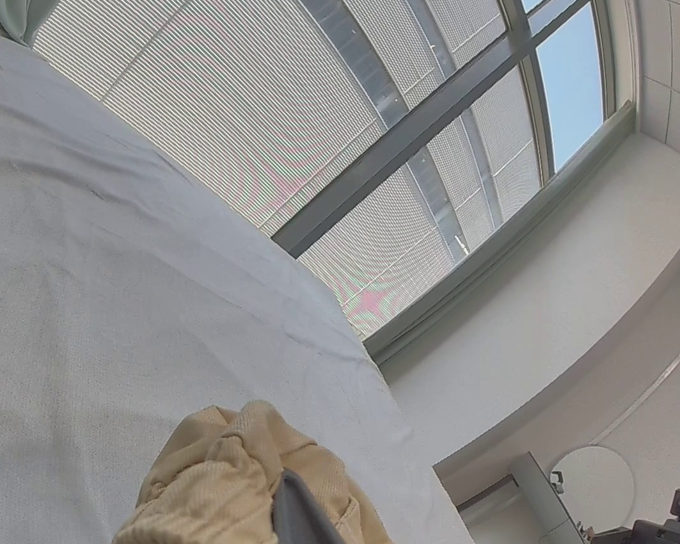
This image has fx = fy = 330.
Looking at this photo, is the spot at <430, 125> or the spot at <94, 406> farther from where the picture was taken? The spot at <430, 125>
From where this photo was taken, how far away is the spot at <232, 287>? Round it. About 0.7 m
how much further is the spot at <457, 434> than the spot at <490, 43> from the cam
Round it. About 0.3 m
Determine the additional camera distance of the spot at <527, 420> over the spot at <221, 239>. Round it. About 1.3 m
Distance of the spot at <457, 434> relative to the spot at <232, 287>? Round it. About 1.7 m
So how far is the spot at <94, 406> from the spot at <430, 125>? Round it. About 1.6 m
